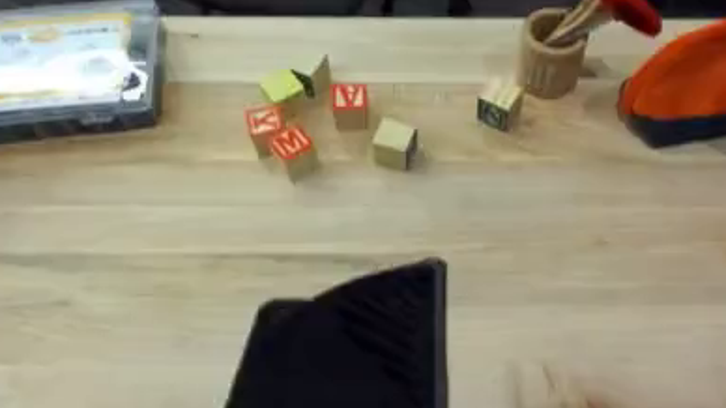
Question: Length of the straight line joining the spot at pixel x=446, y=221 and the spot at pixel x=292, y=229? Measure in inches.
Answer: I'd say 5.0 in.

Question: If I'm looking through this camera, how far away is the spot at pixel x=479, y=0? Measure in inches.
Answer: It's about 77.1 in away.

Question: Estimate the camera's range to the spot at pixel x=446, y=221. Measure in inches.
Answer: About 22.1 in from the camera.

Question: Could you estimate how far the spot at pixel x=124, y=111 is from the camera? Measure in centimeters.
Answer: Its depth is about 62.4 cm.

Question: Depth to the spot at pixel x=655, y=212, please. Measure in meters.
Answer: 0.545 m from the camera.

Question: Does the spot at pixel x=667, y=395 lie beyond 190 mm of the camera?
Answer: yes

